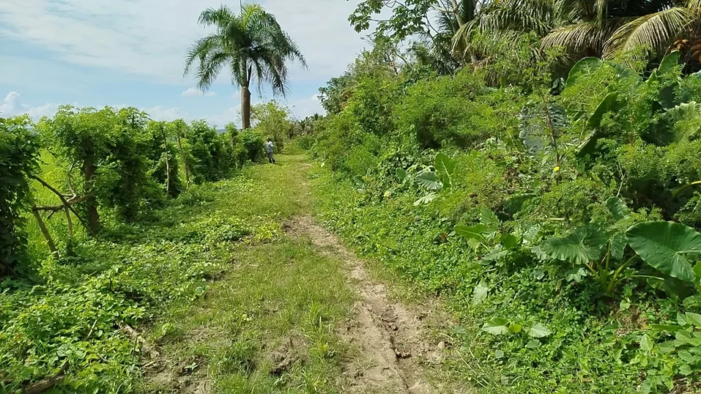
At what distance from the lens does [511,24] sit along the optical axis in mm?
10672

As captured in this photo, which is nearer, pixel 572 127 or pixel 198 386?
pixel 198 386

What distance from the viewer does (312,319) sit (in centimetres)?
325

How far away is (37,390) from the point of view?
2.25 meters

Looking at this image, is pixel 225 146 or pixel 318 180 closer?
pixel 318 180

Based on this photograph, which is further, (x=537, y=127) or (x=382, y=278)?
(x=382, y=278)

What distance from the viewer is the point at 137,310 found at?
10.7 ft

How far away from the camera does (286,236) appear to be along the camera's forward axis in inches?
227

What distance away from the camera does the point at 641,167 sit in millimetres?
2738

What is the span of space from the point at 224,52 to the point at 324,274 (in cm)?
1762

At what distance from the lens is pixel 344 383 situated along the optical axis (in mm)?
2535

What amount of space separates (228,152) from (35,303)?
443 inches

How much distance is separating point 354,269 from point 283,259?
3.04 feet

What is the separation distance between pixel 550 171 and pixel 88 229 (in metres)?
5.88

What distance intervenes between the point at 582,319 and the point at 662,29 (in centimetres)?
718

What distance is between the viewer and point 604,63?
135 inches

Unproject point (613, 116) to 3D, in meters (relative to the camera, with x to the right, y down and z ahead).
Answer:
(2.13, -0.65, 3.03)

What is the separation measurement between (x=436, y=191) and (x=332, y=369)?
10.9 ft

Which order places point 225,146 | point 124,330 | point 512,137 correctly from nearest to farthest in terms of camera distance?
point 124,330
point 512,137
point 225,146

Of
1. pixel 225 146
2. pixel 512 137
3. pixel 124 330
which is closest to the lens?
pixel 124 330

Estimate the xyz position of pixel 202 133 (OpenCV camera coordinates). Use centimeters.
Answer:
(-455, -196, 1151)

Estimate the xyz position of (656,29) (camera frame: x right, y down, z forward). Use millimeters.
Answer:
(5728, -3136, 7031)

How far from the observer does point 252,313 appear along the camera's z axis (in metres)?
3.39
